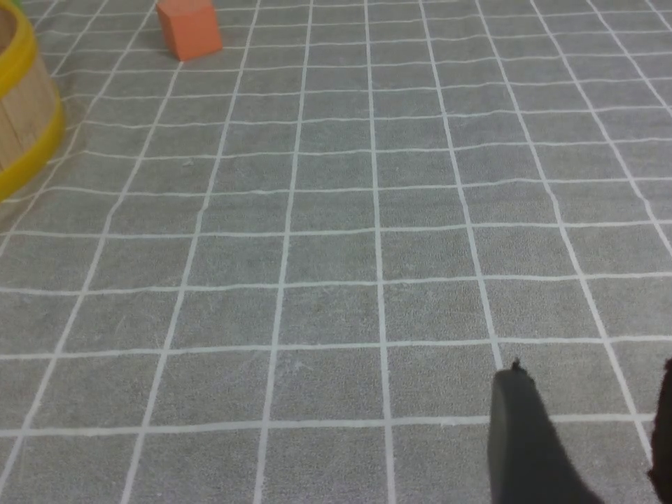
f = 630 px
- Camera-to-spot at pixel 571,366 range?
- 25.7cm.
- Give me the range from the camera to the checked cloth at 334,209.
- Looks like 34.8cm.
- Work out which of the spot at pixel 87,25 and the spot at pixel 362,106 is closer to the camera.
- Should be the spot at pixel 362,106.
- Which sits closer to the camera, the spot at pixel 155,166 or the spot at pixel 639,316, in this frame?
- The spot at pixel 639,316 is closer.
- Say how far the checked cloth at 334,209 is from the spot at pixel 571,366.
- They're about 15.0cm apart.
